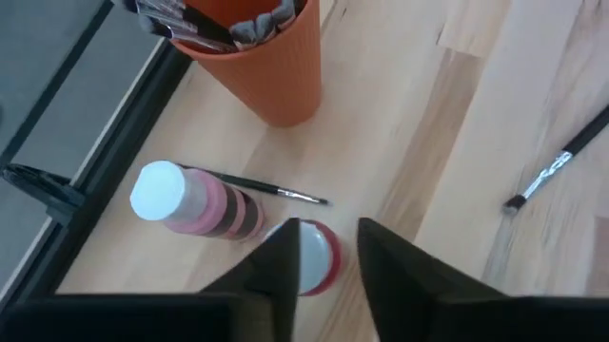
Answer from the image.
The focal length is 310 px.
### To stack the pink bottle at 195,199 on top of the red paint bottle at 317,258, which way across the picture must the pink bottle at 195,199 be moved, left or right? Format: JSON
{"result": "right"}

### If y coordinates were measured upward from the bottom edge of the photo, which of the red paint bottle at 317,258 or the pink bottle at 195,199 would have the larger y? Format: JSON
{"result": "the pink bottle"}

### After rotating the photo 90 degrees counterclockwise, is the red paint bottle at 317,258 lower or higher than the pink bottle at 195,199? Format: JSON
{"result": "higher"}

